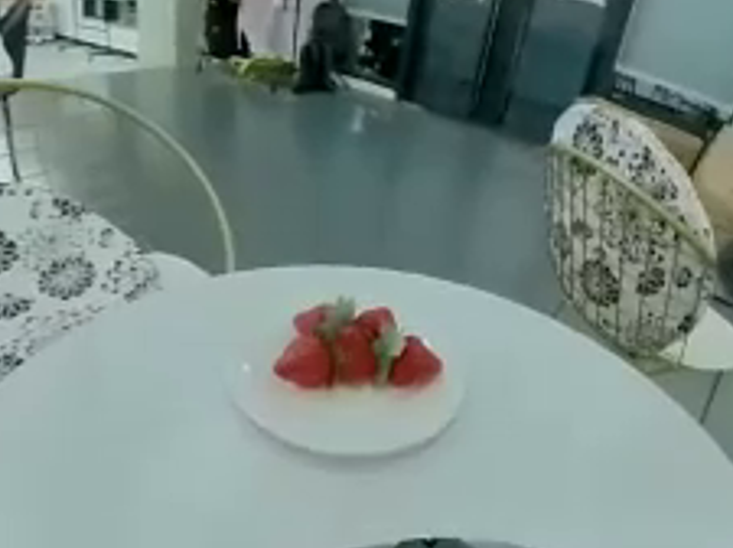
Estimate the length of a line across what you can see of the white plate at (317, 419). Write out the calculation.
Actual size ≈ 13.9 cm
Opposite edges: (232, 384), (458, 409)
Size in pixels = √((458 - 232)² + (409 - 384)²) = 227 px
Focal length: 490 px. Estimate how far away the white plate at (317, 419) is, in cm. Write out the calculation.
Depth = focal length × actual size / size in pixels = 490 × 13.9 / 227 = 30.0 cm
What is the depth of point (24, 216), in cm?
57.8
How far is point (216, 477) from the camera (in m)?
0.24
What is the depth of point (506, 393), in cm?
33.3
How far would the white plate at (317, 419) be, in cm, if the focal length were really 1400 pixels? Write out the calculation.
Depth = focal length × actual size / size in pixels = 1400 × 13.9 / 227 = 85.7 cm
